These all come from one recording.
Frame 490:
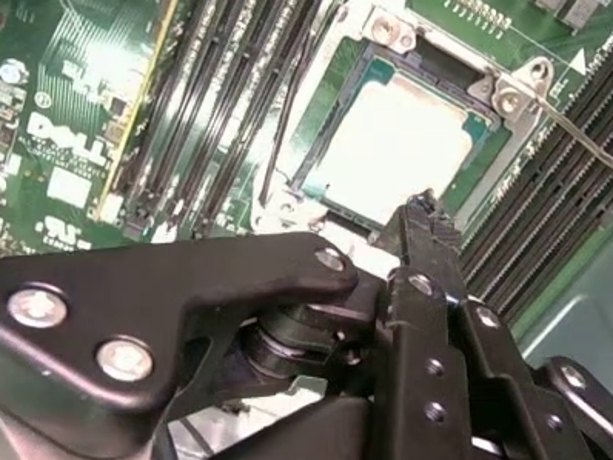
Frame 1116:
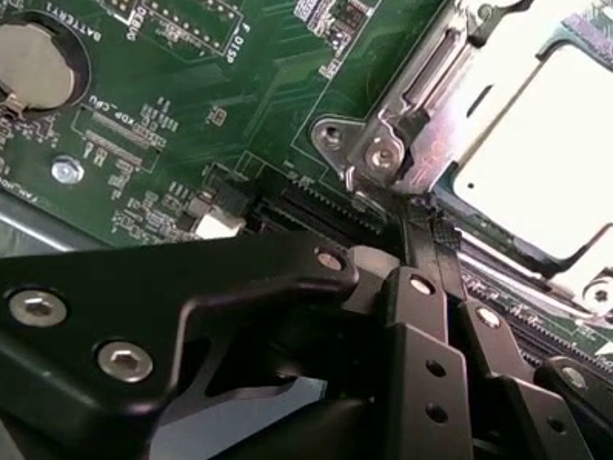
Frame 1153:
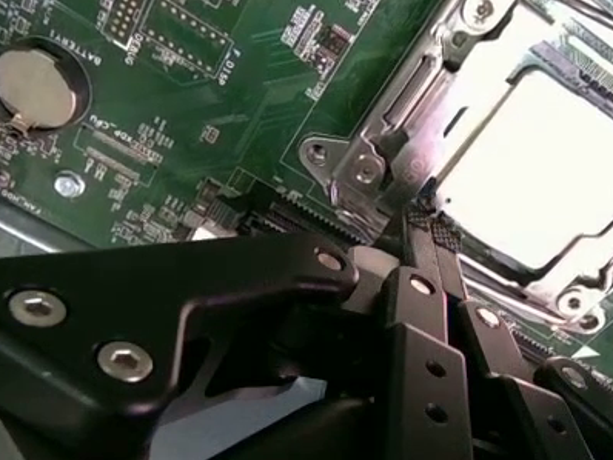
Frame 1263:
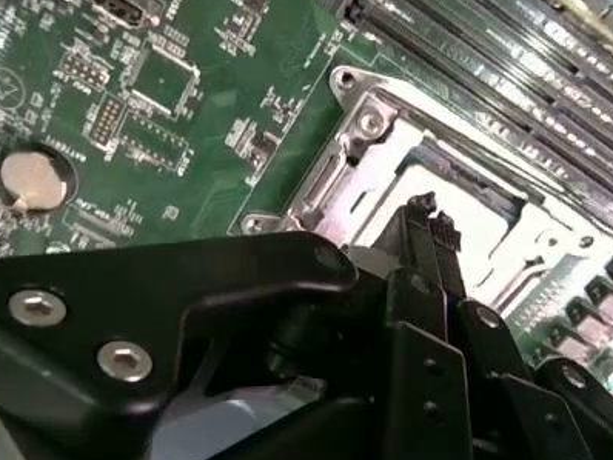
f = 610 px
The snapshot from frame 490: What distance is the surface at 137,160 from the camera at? 0.217 m
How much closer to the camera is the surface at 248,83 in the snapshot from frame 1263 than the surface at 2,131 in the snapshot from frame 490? 0.034 m
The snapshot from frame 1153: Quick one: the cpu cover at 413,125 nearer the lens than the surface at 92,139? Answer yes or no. Yes
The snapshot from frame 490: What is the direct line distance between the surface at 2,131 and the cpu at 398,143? 0.134 m
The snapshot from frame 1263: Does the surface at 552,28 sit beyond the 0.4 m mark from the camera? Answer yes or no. No
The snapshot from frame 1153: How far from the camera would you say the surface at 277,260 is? 0.104 m
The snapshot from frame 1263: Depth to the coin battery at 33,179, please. 0.200 m
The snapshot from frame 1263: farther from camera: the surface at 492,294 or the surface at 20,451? The surface at 492,294
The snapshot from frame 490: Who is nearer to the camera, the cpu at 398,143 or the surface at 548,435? The surface at 548,435
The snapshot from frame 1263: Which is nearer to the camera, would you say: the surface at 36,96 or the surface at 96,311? The surface at 96,311
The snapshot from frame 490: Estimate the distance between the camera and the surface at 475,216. 0.221 m
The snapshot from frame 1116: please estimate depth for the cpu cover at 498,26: 0.125 m
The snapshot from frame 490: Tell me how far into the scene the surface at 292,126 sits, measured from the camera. 0.210 m
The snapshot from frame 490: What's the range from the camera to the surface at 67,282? 0.079 m
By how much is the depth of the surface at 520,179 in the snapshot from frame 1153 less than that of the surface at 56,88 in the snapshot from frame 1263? 0.047 m
